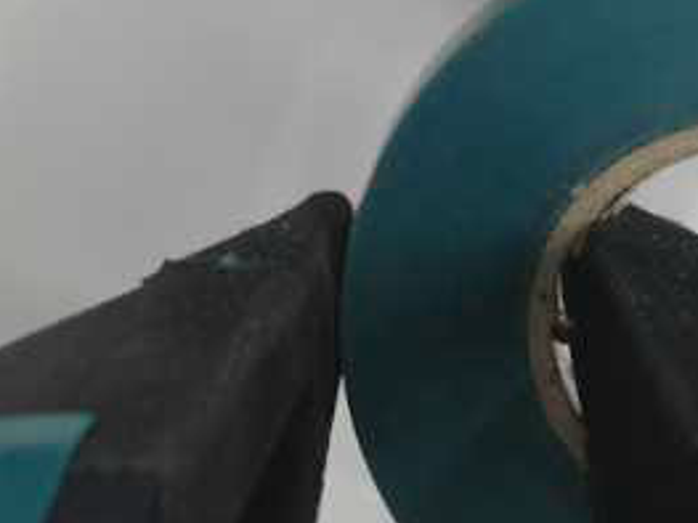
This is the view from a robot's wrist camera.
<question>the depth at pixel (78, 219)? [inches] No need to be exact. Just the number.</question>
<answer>9</answer>
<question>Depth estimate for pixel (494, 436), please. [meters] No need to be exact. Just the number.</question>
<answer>0.14</answer>
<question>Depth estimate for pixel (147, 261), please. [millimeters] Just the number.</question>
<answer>217</answer>
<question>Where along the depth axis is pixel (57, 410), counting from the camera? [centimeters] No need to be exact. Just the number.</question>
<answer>9</answer>
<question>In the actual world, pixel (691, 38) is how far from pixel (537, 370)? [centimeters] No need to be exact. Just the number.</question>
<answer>3</answer>
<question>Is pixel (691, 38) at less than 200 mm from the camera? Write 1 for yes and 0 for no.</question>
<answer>1</answer>
